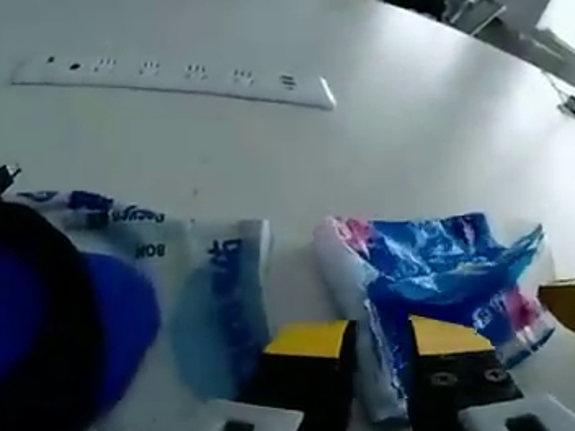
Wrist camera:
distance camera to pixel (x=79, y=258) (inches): 4.9
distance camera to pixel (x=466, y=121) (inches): 13.8
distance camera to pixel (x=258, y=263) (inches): 5.4
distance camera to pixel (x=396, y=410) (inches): 4.6
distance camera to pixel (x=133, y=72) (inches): 9.8
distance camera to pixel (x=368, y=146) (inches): 10.2
